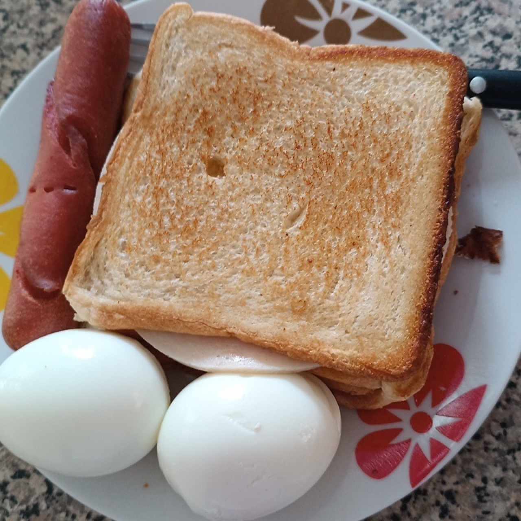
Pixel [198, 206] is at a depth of 261 mm.
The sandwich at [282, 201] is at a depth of 259 mm.
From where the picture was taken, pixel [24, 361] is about 241 mm away.
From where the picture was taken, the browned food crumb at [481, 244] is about 261 mm away.
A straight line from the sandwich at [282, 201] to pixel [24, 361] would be 94 mm long.
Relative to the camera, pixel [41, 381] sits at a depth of 236 mm.
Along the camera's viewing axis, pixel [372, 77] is 259 mm out.
